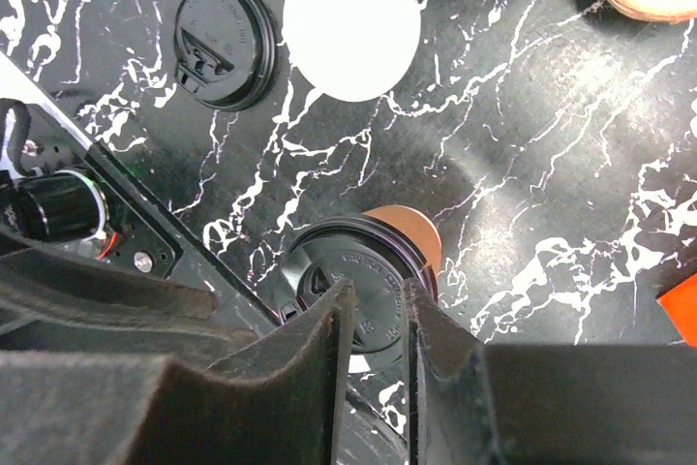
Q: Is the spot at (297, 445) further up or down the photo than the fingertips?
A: down
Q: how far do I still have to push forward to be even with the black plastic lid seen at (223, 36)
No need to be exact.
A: 21 cm
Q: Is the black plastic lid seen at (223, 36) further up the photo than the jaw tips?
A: yes
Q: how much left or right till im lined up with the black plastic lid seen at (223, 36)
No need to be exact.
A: left: 11 cm
